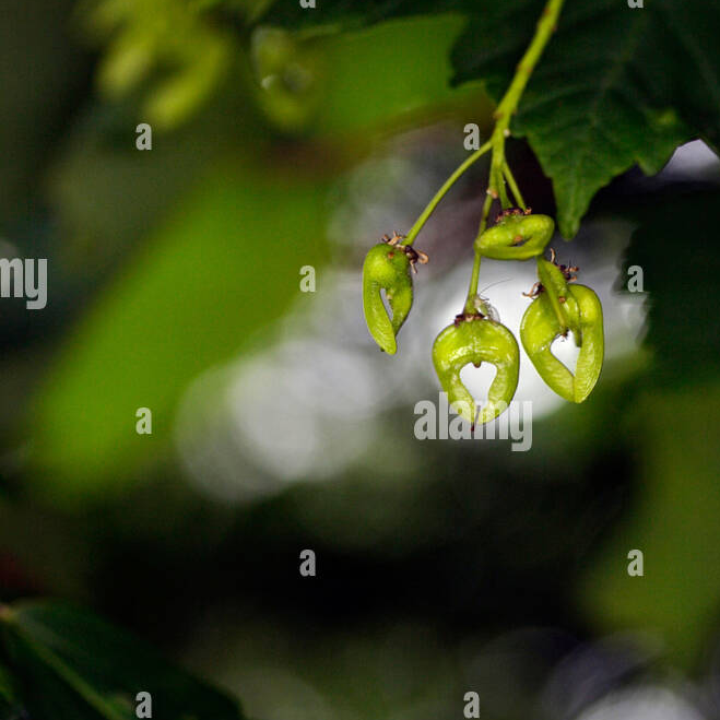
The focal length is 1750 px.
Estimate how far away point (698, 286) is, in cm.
36.9
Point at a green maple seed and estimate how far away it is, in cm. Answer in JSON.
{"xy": [552, 329], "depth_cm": 25.5}
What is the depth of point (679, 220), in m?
0.378
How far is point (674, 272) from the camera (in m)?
0.371
